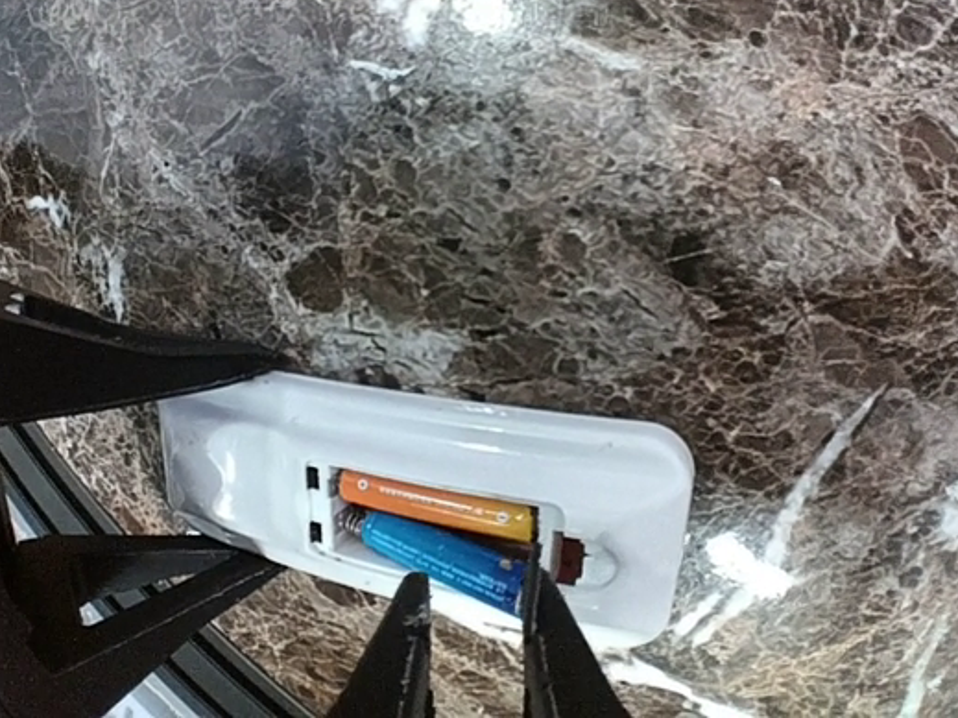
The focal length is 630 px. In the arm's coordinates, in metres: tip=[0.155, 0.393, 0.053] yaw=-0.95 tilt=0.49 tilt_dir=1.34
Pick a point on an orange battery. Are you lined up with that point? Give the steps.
Orange battery: at (488, 515)
Going straight down, the gripper lands at: (515, 538)
Error right in the image ≈ -0.004 m
Error up in the image ≈ 0.004 m
Image right, in the arm's axes = (cos(yaw), sin(yaw)) = (cos(-0.95), sin(-0.95)) = (0.582, -0.813)
Image up, in the arm's axes = (-sin(yaw), cos(yaw)) = (0.813, 0.582)
Move = error right · image right + error up · image up = -0.004 · (0.582, -0.813) + 0.004 · (0.813, 0.582) = (0.001, 0.006) m
Goal = tip + move = (0.155, 0.393) + (0.001, 0.006) = (0.156, 0.399) m
Length of the move = √(0.001² + 0.006²) = 0.006 m
Lined up (within 0.02 m)? 0.006 < 0.02, so yes
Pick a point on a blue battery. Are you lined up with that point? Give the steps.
Blue battery: at (473, 569)
Going straight down, the gripper lands at: (515, 538)
Error right in the image ≈ -0.007 m
Error up in the image ≈ -0.007 m
Image right, in the arm's axes = (cos(yaw), sin(yaw)) = (cos(-0.95), sin(-0.95)) = (0.582, -0.813)
Image up, in the arm's axes = (-sin(yaw), cos(yaw)) = (0.813, 0.582)
Move = error right · image right + error up · image up = -0.007 · (0.582, -0.813) + (-0.007) · (0.813, 0.582) = (-0.010, 0.002) m
Goal = tip + move = (0.155, 0.393) + (-0.010, 0.002) = (0.145, 0.395) m
Length of the move = √((-0.010)² + 0.002²) = 0.010 m
Lined up (within 0.02 m)? 0.010 < 0.02, so yes
